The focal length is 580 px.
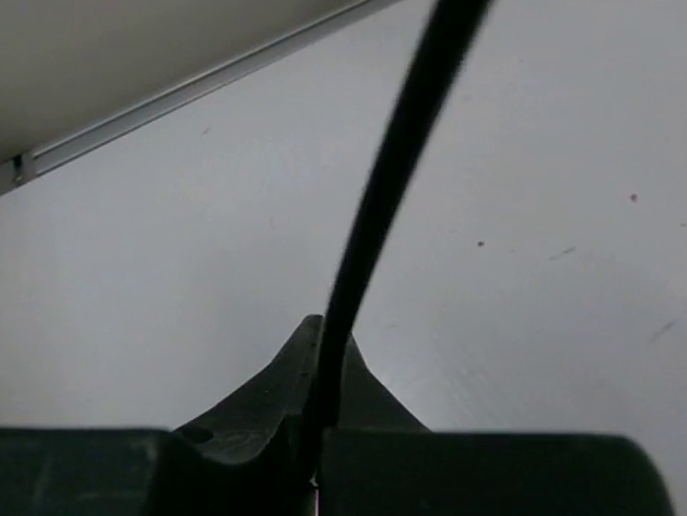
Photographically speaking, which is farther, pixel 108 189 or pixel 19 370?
pixel 108 189

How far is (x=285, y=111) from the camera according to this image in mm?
453

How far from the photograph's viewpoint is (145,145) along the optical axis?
46.7 centimetres

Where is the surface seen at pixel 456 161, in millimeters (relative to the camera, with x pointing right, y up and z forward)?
(74, 64, 380)

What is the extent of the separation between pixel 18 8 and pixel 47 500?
0.55 m

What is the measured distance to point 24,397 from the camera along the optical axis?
33.7 centimetres

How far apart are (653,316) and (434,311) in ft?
0.36

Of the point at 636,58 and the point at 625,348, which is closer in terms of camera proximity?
the point at 625,348

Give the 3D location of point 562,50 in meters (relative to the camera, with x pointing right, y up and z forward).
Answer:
(0.163, 0.155, 0.428)

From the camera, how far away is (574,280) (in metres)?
0.31

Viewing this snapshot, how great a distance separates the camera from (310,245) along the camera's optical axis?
0.36 metres

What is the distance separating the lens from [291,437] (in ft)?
0.24

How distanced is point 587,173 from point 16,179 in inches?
18.32

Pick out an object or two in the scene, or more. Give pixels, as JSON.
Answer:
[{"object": "thin black cable", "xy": [416, 145]}]

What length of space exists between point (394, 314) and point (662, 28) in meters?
0.30

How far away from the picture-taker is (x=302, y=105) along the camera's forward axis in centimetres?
45.4

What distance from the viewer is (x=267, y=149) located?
430 millimetres

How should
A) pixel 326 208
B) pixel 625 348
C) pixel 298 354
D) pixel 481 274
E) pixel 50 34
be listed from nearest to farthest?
pixel 298 354 < pixel 625 348 < pixel 481 274 < pixel 326 208 < pixel 50 34
